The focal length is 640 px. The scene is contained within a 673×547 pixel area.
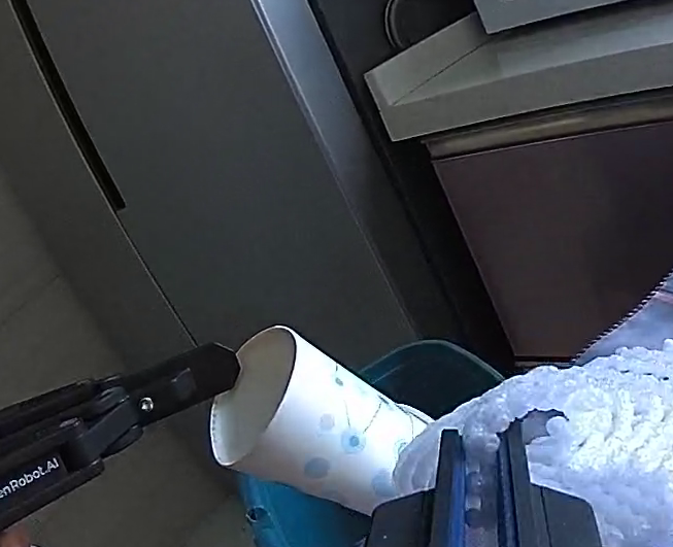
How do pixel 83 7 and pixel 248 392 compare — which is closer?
pixel 248 392

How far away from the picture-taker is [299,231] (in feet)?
2.533

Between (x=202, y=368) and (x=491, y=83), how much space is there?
1.579ft

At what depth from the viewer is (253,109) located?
69.6 cm

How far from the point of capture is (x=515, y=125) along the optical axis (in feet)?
2.030

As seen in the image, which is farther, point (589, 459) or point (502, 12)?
point (502, 12)

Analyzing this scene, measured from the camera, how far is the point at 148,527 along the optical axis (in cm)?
149.7

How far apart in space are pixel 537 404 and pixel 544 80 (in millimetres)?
499

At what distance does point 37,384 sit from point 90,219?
1.569 ft

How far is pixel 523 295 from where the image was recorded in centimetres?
74.7

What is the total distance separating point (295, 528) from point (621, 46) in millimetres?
509

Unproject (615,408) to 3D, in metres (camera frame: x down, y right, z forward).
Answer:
(0.032, 0.065, 0.136)

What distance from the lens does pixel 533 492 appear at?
0.096 m

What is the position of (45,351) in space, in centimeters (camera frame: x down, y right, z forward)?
(17.3, -69.2, 137.4)

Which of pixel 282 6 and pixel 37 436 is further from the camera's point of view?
pixel 282 6

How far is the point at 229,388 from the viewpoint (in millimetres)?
233

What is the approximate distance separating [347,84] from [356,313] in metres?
0.285

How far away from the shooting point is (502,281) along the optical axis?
755mm

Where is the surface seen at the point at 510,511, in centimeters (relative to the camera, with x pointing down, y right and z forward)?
(3.8, 2.7, 9.3)

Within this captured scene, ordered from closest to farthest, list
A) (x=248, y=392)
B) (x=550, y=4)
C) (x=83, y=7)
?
(x=248, y=392) < (x=550, y=4) < (x=83, y=7)

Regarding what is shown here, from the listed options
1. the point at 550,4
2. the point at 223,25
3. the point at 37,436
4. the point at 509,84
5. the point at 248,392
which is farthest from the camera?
the point at 550,4

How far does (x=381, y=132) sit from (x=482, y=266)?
20.4cm

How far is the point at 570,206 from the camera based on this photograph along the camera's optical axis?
2.066 feet
